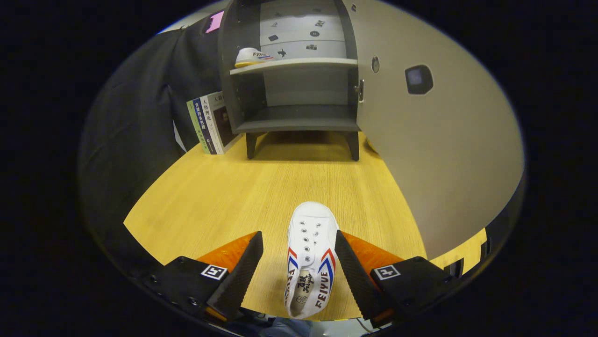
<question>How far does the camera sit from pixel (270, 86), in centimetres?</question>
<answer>50.6</answer>
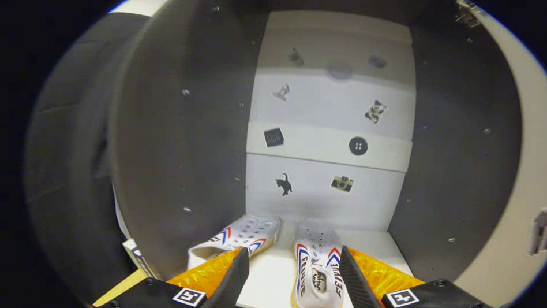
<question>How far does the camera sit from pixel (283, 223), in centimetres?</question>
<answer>36.3</answer>
